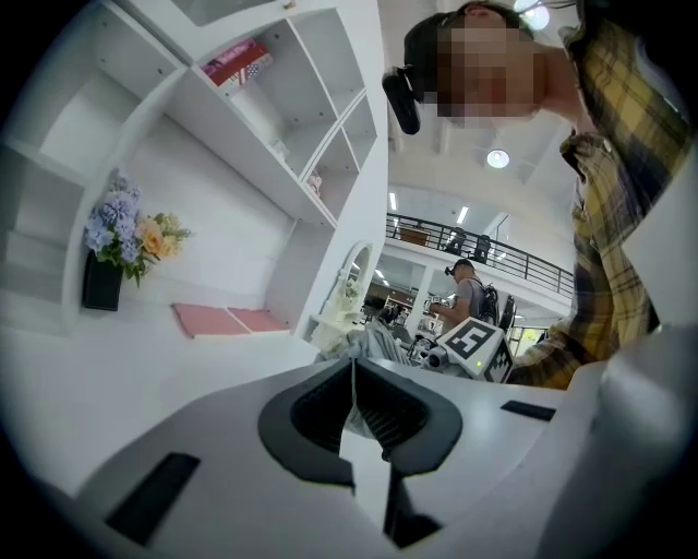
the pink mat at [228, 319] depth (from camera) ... 492 mm
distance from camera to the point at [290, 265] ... 744 mm
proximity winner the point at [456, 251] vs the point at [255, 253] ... the point at [255, 253]
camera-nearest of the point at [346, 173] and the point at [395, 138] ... the point at [346, 173]
